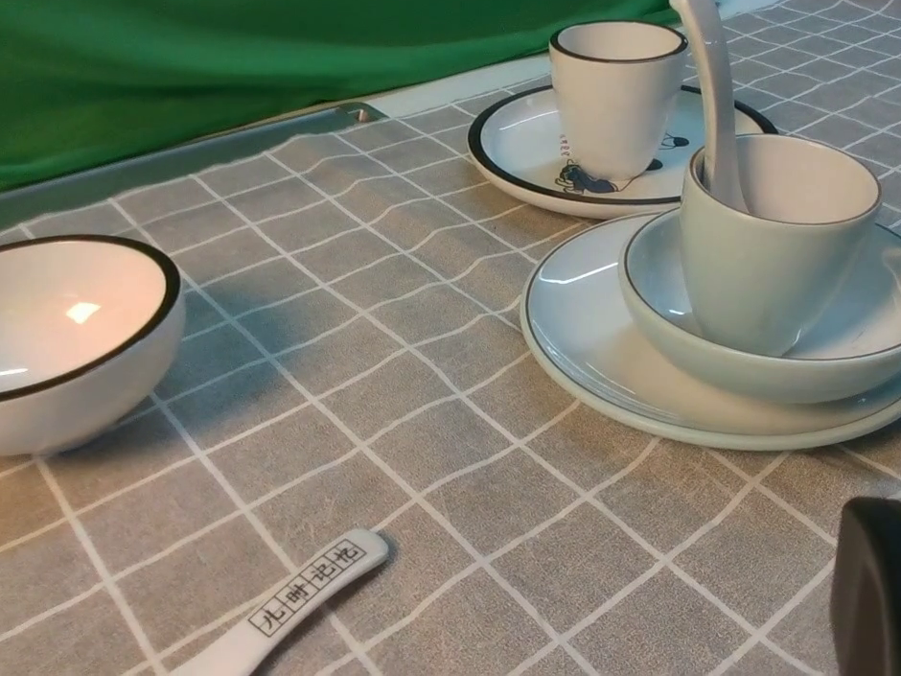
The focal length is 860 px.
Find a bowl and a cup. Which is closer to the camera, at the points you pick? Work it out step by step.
Bowl: pixel (66, 300), depth ≈ 36.4 cm
Cup: pixel (612, 106), depth ≈ 48.1 cm
Compare the depths: 36.4 < 48.1
Closer to the camera: bowl
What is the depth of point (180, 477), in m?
0.328
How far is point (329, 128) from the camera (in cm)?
59.4
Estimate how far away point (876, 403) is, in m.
0.336
